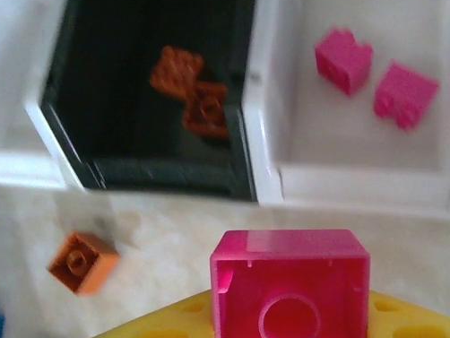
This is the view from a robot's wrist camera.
Suppose the pink lego at [289, 289] slid a tiny bit right within the picture. Would its on-screen distance from the pink brick at [405, 94] grow?
no
Is the pink brick at [405, 94] closest to the right or left edge of the photo?
right
If the frame stays fixed, which way must the picture move to put the white container at [435, 15] in the centre, right or left?
left
If you stood opposite the camera facing the lens, which side is the black container at [124, 139] on, left or right?
right
To make the centring error on the white container at [435, 15] worse, should the camera be rotated right or left?
left
